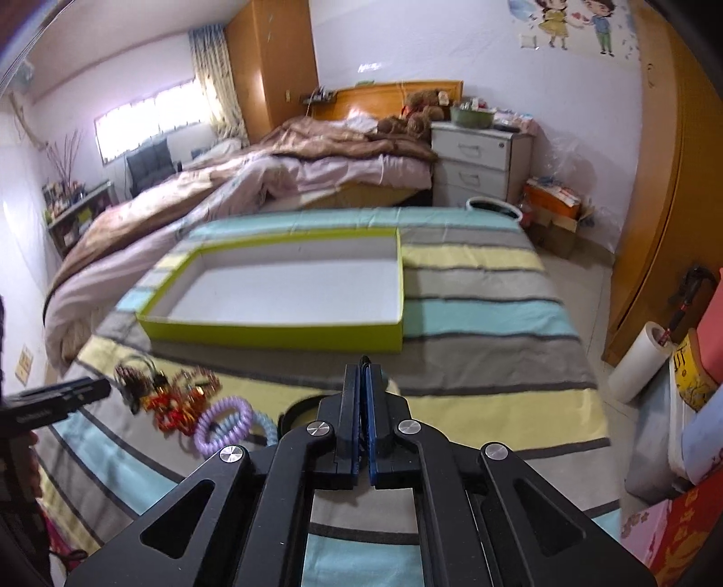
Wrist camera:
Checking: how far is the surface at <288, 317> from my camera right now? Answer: Maybe 25.8 cm.
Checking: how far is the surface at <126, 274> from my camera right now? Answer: Maybe 53.9 cm.
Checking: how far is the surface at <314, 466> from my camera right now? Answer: Maybe 6.7 cm.
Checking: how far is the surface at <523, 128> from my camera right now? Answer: Maybe 95.7 cm.
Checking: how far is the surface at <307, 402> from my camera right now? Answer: Maybe 17.9 cm.
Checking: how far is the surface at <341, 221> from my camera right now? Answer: Maybe 40.8 cm.
